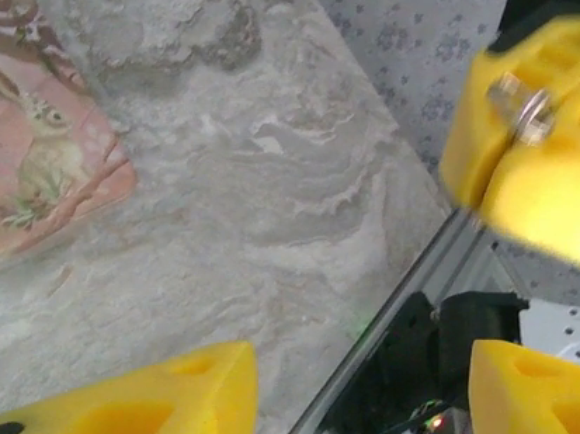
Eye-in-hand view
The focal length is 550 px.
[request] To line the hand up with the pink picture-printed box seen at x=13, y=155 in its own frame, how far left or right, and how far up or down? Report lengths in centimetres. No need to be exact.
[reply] left 18, down 5
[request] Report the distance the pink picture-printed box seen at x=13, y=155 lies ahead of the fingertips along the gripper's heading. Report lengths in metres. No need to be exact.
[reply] 0.19
